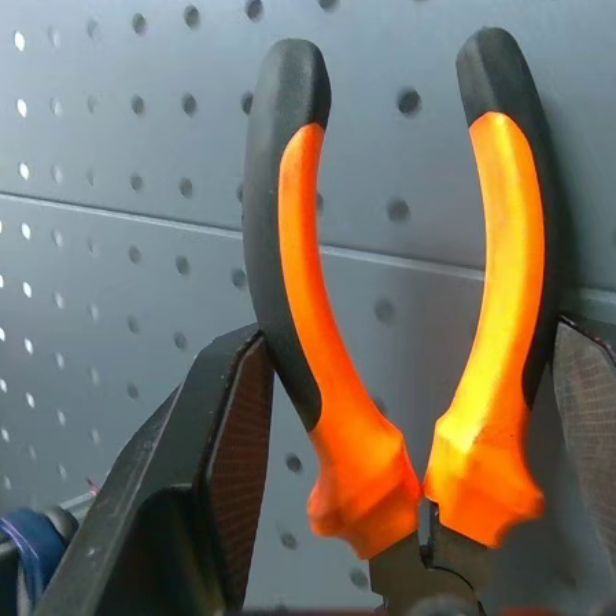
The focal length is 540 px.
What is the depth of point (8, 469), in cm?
25.1
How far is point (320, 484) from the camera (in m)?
0.09
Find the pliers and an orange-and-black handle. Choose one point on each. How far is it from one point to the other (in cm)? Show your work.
Pliers: at (482, 491), depth ≈ 8.6 cm
Orange-and-black handle: at (365, 493), depth ≈ 8.6 cm
Gap across the image ≈ 1.9 cm
Depth gap = 8.6 − 8.6 = 0.0 cm
Distance = √(gap across the image² + depth gap²) = √(1.9² + 0.0²) = 1.9 cm
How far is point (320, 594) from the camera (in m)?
0.15
